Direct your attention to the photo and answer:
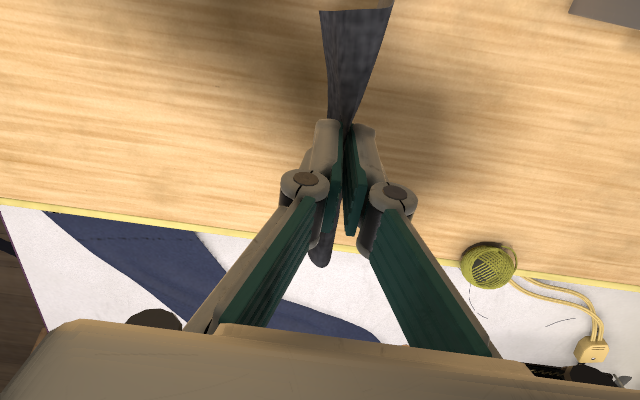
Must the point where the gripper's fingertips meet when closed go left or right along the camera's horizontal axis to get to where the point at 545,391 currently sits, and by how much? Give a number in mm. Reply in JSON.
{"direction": "right", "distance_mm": 22}

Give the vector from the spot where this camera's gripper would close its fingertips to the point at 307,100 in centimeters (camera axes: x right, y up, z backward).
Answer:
(-2.0, 5.8, -11.6)

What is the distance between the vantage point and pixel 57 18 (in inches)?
10.26

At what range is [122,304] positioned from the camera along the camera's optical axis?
0.465 m

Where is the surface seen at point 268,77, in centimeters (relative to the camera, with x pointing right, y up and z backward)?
(-3.9, 9.3, -27.8)

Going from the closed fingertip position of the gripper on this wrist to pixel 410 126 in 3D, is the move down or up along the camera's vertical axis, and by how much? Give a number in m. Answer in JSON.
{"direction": "up", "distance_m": 0.040}

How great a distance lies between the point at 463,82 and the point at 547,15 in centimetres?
6.5

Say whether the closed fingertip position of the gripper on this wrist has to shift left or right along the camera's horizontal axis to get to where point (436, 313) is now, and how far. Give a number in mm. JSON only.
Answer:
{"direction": "right", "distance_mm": 19}

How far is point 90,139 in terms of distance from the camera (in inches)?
12.26

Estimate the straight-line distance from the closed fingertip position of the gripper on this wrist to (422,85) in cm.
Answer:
14.3

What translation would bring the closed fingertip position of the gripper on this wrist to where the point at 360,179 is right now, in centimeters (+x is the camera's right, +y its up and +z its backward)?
(0.4, -1.2, 3.8)

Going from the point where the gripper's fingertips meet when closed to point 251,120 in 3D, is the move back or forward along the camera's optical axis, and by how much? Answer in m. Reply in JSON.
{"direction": "forward", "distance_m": 0.126}

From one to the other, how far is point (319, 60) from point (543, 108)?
17.6cm

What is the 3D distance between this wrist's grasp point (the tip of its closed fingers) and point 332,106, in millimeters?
34

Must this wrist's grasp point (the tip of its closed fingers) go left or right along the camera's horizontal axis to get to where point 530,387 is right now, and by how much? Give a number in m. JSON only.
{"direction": "right", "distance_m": 0.020}

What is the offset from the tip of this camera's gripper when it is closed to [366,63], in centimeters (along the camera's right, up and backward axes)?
(0.8, 3.4, 2.7)

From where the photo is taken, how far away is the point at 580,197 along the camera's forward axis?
32.6cm

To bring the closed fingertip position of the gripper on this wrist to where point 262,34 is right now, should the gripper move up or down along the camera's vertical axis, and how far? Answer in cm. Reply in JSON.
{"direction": "up", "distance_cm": 9.9}

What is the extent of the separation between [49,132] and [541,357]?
61.9cm

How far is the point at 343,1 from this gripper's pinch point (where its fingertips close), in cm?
13.9
